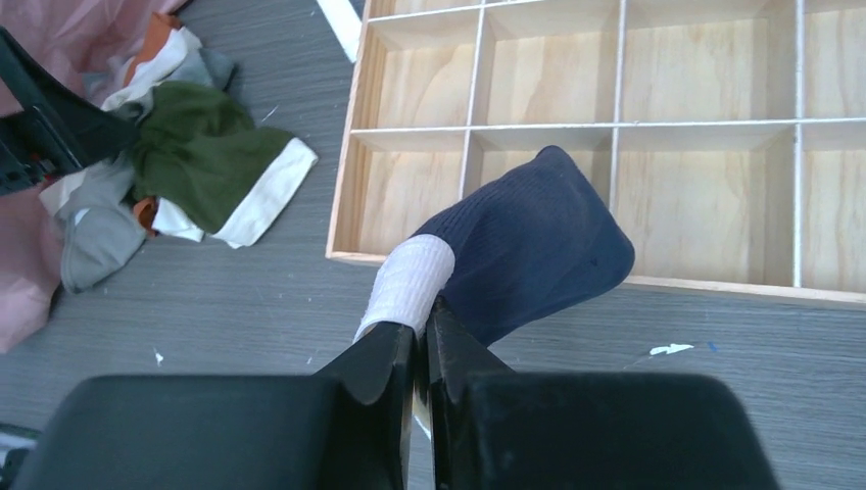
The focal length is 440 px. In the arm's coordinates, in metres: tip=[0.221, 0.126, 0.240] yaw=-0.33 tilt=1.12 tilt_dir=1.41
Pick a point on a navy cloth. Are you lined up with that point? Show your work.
Navy cloth: at (533, 235)
Going straight down, the gripper lands at: (418, 304)
Offset right in the image ≈ 0.037 m
Offset up in the image ≈ 0.028 m
Image right, in the arm's axes = (cos(yaw), sin(yaw)) = (cos(-0.33), sin(-0.33)) = (0.946, -0.324)
Image up, in the arm's axes = (-sin(yaw), cos(yaw)) = (0.324, 0.946)
Move = offset right × image right + offset up × image up = 0.037 × (0.946, -0.324) + 0.028 × (0.324, 0.946) = (0.044, 0.014) m
New position = tip + move = (0.221, 0.126) + (0.044, 0.014) = (0.265, 0.140) m
Length of the move = √(0.044² + 0.014²) = 0.046 m
Lined up (within 0.02 m)? 0.046 ≥ 0.02, so no
